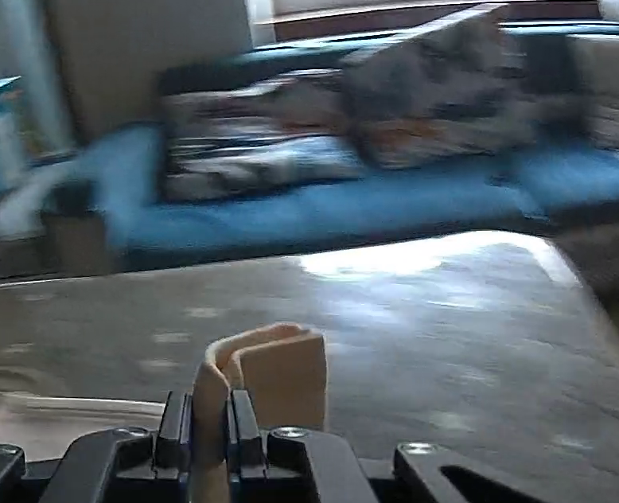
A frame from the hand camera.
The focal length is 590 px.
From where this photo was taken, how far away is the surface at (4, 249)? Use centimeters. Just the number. 241.3
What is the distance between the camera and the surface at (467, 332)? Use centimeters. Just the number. 50.1
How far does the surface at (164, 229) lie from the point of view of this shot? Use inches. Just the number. 62.5
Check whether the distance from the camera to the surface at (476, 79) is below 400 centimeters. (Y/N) Y
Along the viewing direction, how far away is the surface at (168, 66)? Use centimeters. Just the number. 208.0
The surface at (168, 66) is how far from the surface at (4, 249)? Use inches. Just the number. 45.1
